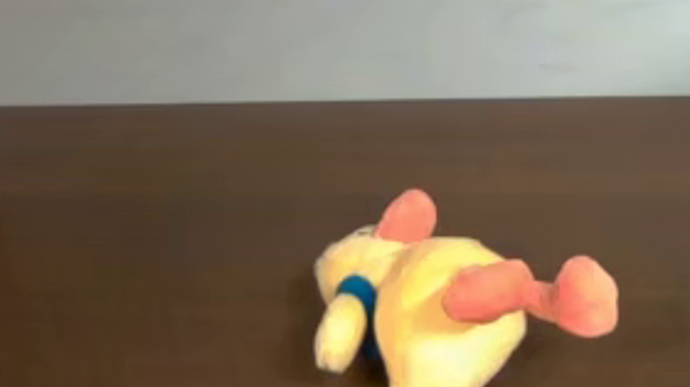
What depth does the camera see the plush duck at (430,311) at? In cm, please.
31.3 cm
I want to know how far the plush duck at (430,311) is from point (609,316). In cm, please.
7.1 cm
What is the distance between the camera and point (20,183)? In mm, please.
605 mm
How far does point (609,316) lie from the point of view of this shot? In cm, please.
30.4 cm
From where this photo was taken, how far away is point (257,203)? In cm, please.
52.6 cm
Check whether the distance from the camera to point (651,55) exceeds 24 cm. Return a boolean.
true
